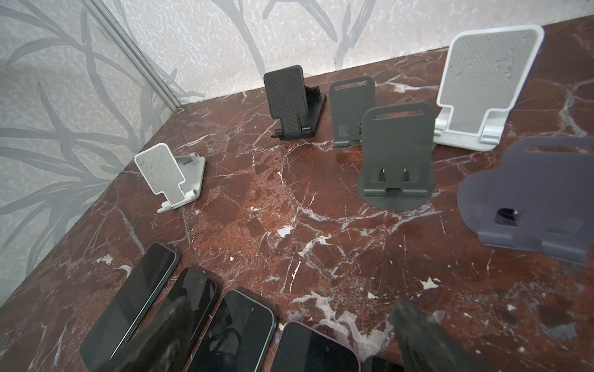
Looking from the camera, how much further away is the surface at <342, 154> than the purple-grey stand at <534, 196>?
about 0.165 metres
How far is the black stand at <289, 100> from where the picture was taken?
about 0.335 metres
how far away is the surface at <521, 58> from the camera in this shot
about 0.188 metres
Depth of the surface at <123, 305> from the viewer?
about 0.289 metres
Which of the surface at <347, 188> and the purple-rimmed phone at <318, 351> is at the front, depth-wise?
the purple-rimmed phone at <318, 351>
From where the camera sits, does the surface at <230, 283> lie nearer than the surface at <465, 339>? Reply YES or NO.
NO
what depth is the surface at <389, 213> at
about 0.234 metres
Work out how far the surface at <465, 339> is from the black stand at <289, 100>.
about 0.324 metres
